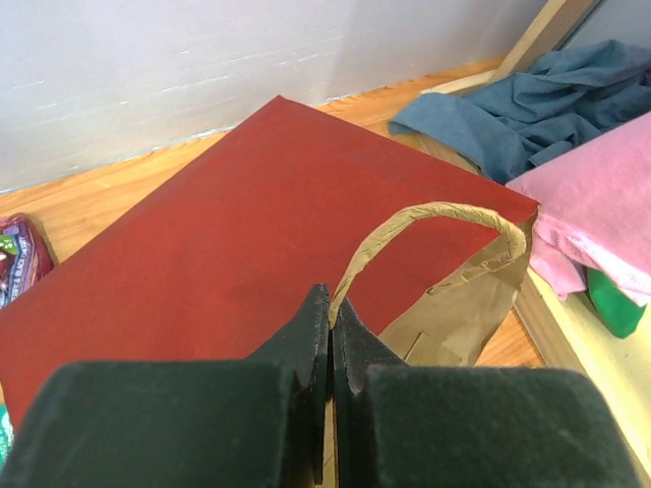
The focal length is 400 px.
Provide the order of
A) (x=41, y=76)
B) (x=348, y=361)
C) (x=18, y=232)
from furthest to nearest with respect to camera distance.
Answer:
(x=18, y=232) → (x=41, y=76) → (x=348, y=361)

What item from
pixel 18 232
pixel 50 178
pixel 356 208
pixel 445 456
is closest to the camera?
pixel 445 456

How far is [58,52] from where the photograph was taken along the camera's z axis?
303 mm

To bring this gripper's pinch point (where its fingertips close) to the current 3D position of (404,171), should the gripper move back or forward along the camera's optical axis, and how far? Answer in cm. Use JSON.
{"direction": "forward", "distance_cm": 9.6}

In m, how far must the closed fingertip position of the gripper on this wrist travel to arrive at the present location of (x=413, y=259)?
0.07

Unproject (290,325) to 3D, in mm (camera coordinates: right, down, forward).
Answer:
(-11, 20, 102)

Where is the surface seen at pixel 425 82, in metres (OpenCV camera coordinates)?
(0.132, -0.233, 0.558)

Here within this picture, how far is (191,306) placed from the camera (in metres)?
0.21

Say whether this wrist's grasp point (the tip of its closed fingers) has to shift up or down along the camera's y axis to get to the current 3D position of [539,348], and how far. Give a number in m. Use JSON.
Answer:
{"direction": "down", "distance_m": 0.095}

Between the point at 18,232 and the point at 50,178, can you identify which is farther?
the point at 50,178

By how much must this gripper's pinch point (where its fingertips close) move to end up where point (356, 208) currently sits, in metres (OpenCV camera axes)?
(0.015, -0.041, 0.081)

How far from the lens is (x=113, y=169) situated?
44.0 cm

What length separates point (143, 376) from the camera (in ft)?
0.11

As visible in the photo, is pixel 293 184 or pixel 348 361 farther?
pixel 293 184

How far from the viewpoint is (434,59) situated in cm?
53.6

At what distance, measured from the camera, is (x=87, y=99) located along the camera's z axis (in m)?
0.35

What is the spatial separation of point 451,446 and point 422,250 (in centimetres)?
17.4

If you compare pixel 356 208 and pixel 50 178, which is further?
pixel 50 178

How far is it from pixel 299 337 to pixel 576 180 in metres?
0.24

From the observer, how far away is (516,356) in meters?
0.44

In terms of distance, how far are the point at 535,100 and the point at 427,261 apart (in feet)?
1.25

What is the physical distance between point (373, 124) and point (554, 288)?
290 mm

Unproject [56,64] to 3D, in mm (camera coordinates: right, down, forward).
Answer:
(-219, -146, 312)

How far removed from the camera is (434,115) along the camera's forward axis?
466 mm

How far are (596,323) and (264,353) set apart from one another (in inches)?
19.87

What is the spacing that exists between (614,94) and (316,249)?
0.46 m

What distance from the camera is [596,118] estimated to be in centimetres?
47.2
